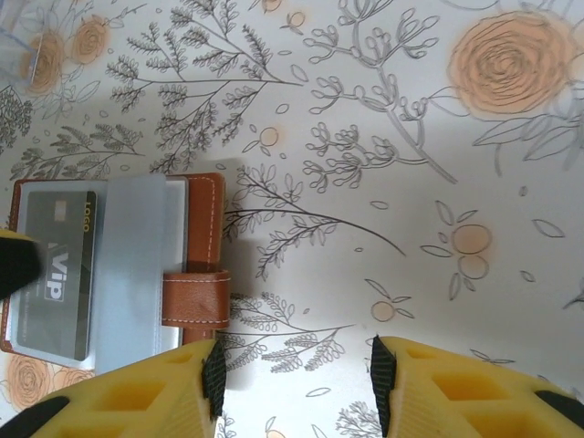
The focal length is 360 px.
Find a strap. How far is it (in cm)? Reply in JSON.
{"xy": [196, 296], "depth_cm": 13.9}
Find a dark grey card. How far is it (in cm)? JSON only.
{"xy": [55, 275], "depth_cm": 18.6}
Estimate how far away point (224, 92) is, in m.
0.173
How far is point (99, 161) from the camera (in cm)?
20.0
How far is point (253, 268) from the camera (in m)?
0.160
